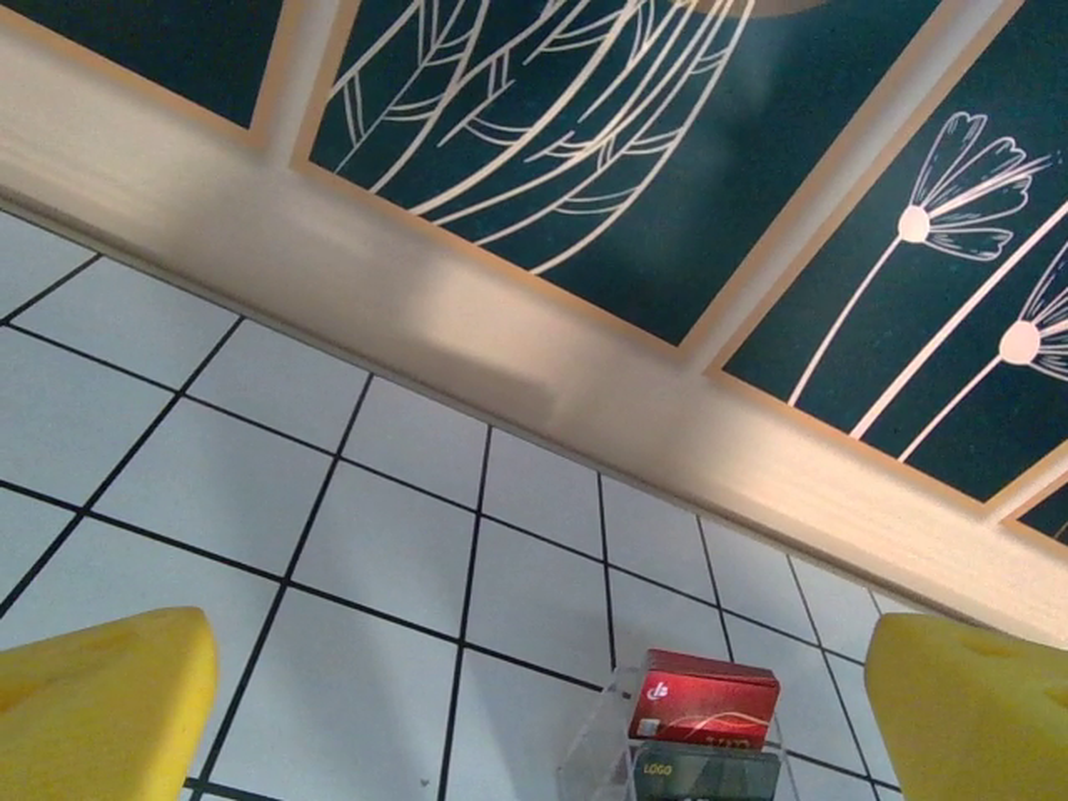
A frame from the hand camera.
Measured across, the box at pixel (695, 700) comes to 40 millimetres.
From the viewpoint of this photo, the box at pixel (695, 700) is 317 millimetres away.
